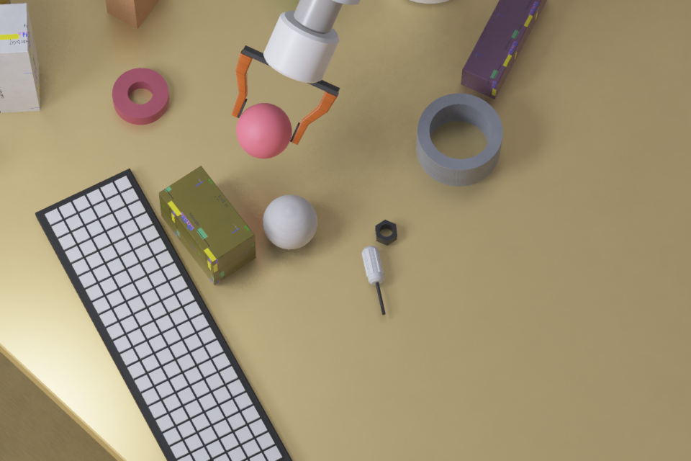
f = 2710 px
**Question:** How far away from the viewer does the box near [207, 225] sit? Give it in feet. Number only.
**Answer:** 11

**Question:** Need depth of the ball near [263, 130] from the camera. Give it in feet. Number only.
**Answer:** 11

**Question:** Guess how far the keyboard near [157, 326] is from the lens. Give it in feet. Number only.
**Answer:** 11

